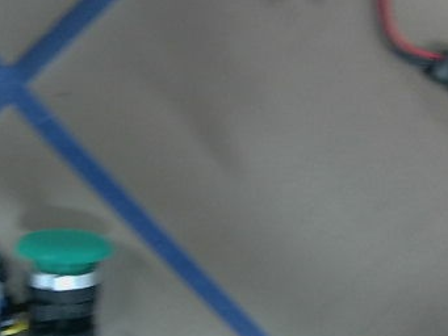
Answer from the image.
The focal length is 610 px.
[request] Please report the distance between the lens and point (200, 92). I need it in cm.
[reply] about 26.4 centimeters
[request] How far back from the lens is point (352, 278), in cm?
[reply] about 28.7 centimeters
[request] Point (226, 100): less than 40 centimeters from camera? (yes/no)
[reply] yes
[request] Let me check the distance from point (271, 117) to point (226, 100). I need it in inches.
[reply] about 0.8 inches
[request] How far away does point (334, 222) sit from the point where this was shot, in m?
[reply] about 0.282 meters
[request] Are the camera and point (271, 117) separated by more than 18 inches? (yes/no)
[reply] no
